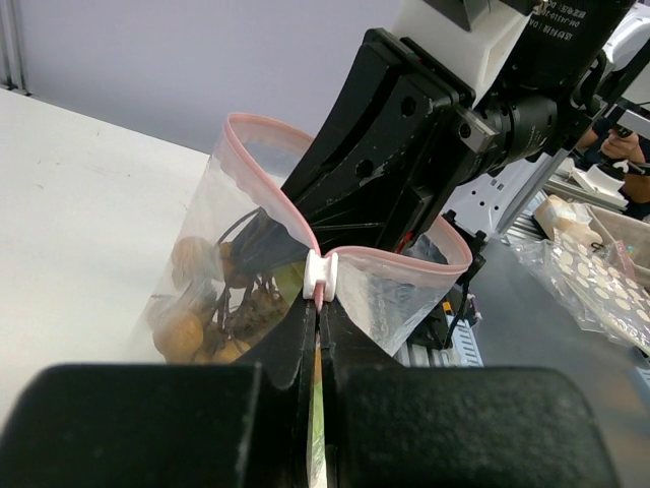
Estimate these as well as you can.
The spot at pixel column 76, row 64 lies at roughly 0.720 meters from the camera.
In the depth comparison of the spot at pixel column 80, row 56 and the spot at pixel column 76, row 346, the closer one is the spot at pixel column 76, row 346.
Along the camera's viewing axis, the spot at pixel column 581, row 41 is 0.194 meters out.
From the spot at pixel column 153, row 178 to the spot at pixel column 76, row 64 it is 0.304 meters.
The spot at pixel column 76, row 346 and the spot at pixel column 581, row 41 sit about 0.466 meters from each other.
